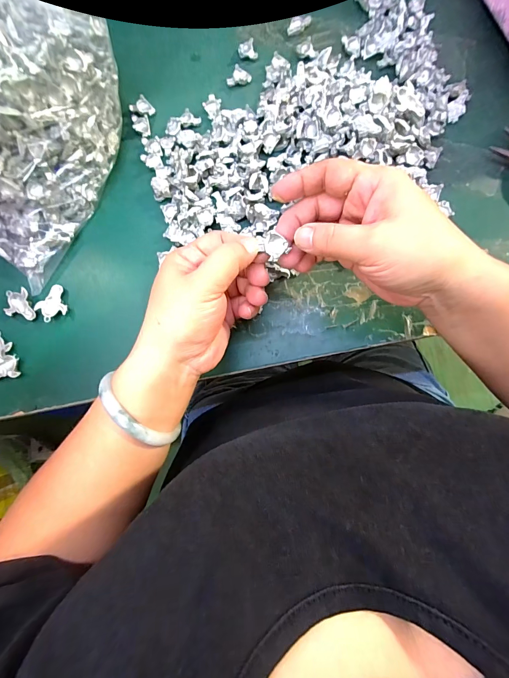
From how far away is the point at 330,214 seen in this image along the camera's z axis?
22.6cm

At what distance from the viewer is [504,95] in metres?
0.304

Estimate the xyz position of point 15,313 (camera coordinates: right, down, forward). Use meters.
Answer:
(-0.230, -0.025, 0.312)

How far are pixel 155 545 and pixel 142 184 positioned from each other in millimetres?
313

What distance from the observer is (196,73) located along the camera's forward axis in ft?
1.112

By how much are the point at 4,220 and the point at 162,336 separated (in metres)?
0.232

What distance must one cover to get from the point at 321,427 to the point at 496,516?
9.8 cm

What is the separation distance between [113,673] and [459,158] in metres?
0.416

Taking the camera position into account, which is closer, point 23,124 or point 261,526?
point 261,526

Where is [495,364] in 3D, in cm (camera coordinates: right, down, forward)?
(16.4, 1.7, 22.0)

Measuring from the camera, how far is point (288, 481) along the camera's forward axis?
16.4cm

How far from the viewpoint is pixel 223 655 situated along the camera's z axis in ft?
0.384

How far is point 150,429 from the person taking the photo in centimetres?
21.6

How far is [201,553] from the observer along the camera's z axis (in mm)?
146

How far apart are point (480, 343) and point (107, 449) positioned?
0.258 m

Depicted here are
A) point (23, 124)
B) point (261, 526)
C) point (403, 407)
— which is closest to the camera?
point (261, 526)

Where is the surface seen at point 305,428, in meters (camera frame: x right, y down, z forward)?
(0.034, 0.060, 0.215)

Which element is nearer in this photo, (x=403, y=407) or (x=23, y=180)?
(x=403, y=407)

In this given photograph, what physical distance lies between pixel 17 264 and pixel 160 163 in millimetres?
171

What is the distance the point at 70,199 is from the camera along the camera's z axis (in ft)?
1.009

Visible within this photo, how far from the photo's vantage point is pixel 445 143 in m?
0.301

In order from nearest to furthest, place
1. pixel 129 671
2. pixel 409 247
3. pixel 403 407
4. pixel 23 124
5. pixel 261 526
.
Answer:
pixel 129 671 < pixel 261 526 < pixel 409 247 < pixel 403 407 < pixel 23 124

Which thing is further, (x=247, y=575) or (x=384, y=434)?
(x=384, y=434)
